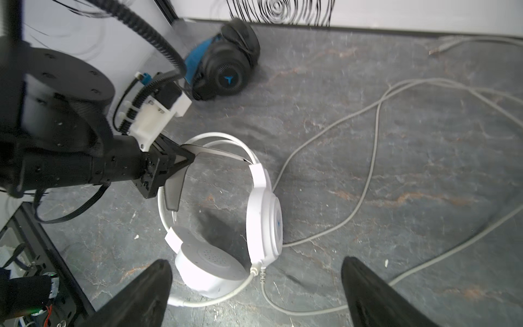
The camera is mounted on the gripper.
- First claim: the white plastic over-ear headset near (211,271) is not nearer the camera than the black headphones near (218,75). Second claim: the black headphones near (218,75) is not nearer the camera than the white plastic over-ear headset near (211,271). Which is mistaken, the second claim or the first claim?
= the first claim
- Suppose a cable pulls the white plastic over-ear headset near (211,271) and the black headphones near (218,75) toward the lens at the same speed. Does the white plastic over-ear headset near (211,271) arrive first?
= yes
